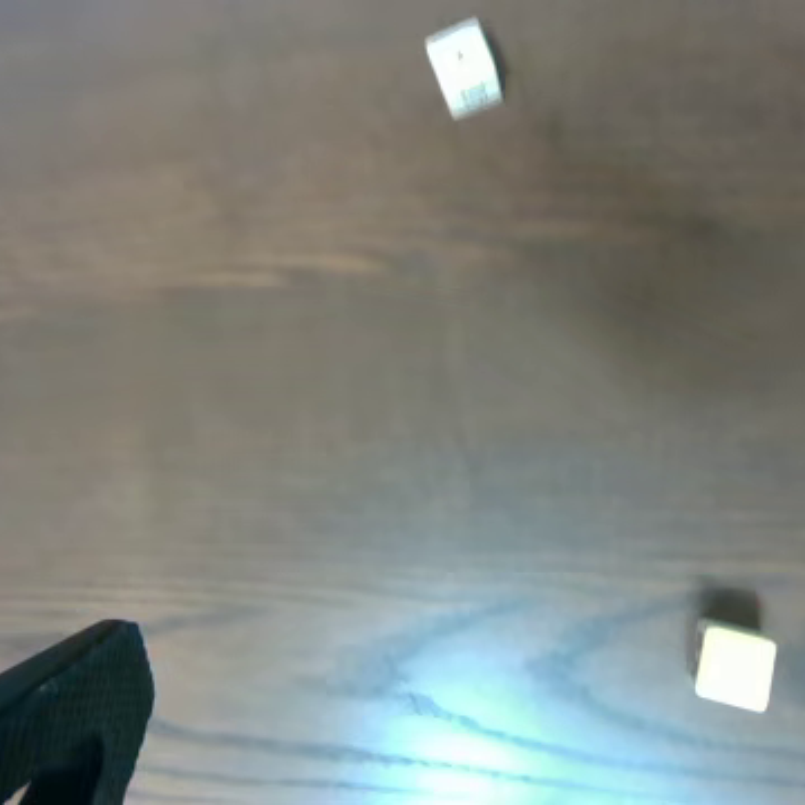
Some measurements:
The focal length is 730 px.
Query: The pale block at x=734, y=656 — left of the gripper or not? (Y/N)
Result: N.
Query: how far ahead of the gripper tips is the pale block at x=734, y=656 along its axis
(Unit: millimeters) Just the number.
Result: 167
